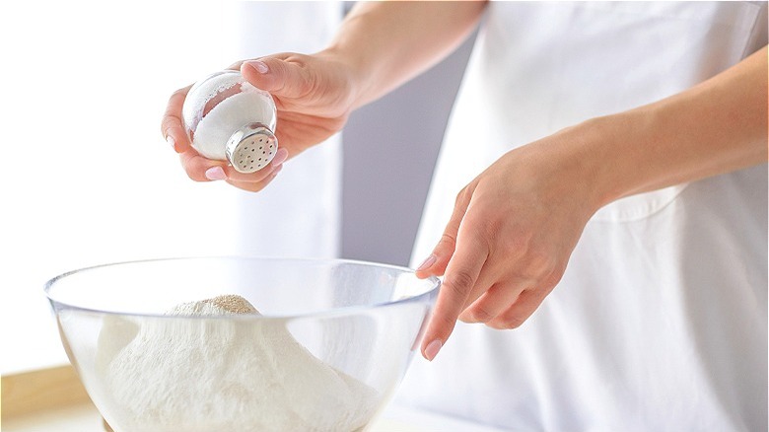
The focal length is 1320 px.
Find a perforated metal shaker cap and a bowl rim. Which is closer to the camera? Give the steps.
Perforated metal shaker cap: at (251, 148), depth ≈ 92.2 cm
Bowl rim: at (247, 318), depth ≈ 71.6 cm
Compare the depths: 71.6 < 92.2
Closer to the camera: bowl rim
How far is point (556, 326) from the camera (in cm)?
123.9
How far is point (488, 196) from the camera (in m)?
0.912
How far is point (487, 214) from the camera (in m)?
0.905
